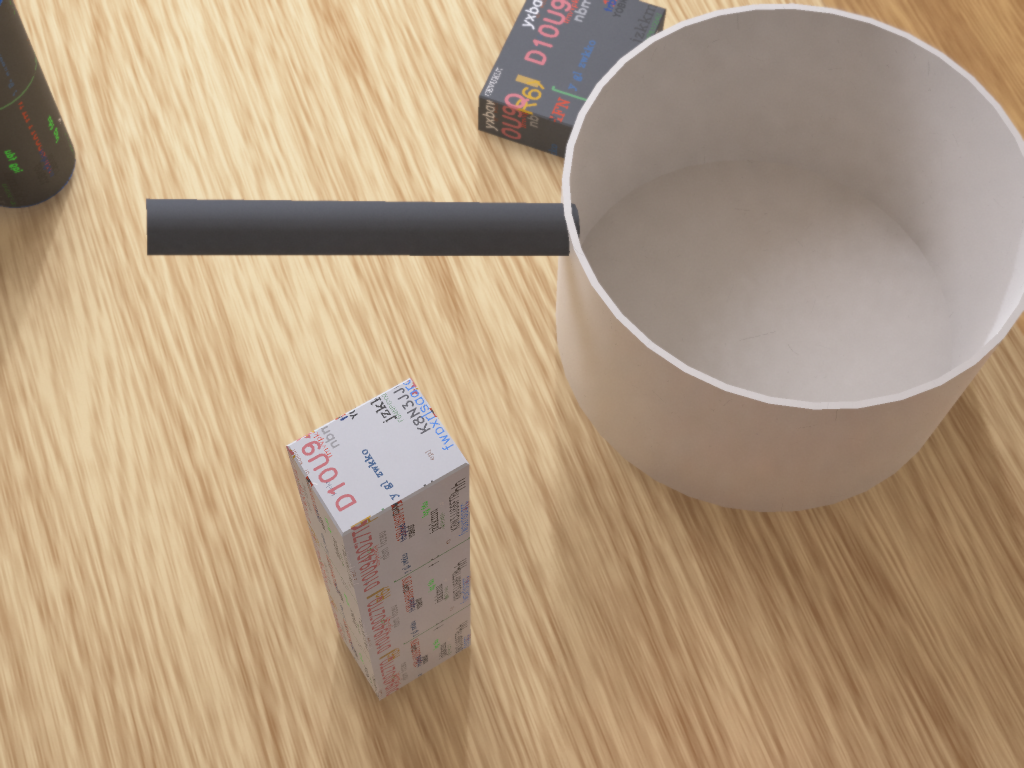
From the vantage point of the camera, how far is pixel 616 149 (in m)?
0.691

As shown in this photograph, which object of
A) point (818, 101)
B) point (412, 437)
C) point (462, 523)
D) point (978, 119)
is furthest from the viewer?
point (818, 101)

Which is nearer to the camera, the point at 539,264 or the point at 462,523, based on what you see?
the point at 462,523

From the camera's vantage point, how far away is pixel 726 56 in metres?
0.674

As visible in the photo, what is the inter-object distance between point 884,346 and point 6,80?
422 mm

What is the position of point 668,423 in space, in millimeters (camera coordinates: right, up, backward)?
(66, -17, -615)

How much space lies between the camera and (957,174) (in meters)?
0.673

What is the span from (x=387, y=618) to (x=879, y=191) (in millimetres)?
349

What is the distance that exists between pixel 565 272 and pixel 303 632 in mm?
193

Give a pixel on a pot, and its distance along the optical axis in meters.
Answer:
(738, 249), 0.725 meters

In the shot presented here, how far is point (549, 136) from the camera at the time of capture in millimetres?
739

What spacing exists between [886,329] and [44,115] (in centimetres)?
41.3

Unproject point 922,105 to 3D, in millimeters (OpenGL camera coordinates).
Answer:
(187, 127, -667)

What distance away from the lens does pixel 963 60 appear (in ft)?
6.140

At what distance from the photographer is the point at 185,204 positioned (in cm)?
56.6

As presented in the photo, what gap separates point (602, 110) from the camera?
64.5 centimetres

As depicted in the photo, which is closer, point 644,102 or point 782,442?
point 782,442

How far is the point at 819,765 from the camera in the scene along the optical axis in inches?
24.28
